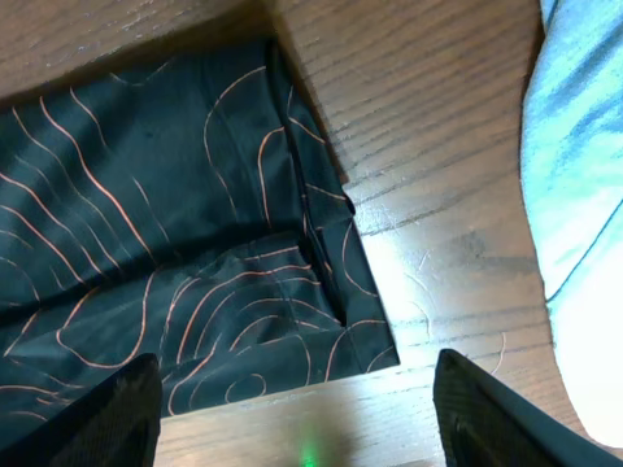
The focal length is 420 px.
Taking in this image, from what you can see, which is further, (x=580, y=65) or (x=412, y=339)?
(x=412, y=339)

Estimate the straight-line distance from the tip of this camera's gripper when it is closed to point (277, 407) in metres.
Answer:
0.16

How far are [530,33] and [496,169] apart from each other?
49 mm

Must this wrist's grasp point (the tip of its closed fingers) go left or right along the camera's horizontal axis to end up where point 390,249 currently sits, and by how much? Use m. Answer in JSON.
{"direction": "right", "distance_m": 0.038}

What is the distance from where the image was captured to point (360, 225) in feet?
0.58

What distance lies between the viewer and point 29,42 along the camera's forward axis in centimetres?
13.4

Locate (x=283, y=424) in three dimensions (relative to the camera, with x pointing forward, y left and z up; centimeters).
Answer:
(24.9, 1.7, -11.4)

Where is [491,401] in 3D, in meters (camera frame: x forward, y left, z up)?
(0.069, -0.029, -0.027)

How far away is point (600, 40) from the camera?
134 mm

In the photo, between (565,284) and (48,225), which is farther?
(565,284)

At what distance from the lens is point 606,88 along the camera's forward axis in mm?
142

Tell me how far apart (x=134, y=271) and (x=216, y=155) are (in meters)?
0.07

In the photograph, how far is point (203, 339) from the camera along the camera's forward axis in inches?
7.88

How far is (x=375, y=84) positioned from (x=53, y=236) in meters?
0.14

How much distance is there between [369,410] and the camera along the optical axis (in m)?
0.24

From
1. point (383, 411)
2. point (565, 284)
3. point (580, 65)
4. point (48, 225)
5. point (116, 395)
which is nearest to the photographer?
point (116, 395)

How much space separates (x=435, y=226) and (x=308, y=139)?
0.07m

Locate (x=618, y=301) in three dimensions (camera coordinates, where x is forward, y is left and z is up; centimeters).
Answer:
(19.7, -14.0, -3.1)

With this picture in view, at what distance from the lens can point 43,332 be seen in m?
0.19

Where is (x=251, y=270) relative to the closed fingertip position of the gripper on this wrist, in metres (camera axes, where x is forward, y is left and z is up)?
(0.078, 0.021, 0.019)

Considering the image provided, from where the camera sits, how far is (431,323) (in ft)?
0.69

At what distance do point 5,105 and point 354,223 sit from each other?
0.14m

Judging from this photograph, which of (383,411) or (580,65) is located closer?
(580,65)

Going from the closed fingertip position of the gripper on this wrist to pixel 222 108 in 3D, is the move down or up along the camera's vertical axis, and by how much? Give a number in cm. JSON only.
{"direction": "up", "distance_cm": 7.7}

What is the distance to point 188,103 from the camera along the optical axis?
14.0 centimetres

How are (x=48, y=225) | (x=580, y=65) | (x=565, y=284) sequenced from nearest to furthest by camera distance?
1. (x=580, y=65)
2. (x=48, y=225)
3. (x=565, y=284)

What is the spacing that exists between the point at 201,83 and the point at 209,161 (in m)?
0.03
